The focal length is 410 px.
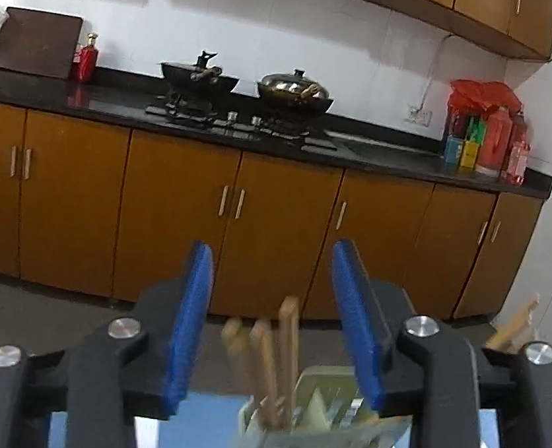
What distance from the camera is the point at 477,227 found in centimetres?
164.5

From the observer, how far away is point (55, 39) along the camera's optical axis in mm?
1443

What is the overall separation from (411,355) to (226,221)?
1.323m

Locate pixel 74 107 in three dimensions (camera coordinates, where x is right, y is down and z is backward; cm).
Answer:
(-64.7, -35.2, -114.6)

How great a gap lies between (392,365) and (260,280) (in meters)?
1.445

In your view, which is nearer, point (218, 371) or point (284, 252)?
point (218, 371)

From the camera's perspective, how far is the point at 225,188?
1.341 m

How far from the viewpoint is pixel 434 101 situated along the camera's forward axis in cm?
197.4

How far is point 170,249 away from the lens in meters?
1.389

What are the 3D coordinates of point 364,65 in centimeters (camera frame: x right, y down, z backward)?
(43.3, -75.7, -182.7)

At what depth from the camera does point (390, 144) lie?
1.991 metres

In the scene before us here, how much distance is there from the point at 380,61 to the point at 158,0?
110.2 cm

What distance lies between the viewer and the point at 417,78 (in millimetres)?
1907

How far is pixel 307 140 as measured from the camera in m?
1.506

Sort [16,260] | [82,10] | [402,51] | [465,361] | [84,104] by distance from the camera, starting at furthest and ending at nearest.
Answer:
[402,51] > [82,10] > [16,260] > [84,104] > [465,361]

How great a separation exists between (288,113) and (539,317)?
1.546m

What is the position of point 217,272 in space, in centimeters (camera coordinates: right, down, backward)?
(-21.0, 18.0, -146.1)

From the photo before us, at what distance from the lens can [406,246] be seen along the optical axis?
62.70 inches

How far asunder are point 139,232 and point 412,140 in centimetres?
143.0

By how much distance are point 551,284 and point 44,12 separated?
104.70 inches

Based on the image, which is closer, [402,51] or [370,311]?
[370,311]

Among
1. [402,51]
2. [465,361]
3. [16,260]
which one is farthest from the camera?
[402,51]

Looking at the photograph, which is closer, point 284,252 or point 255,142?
point 255,142
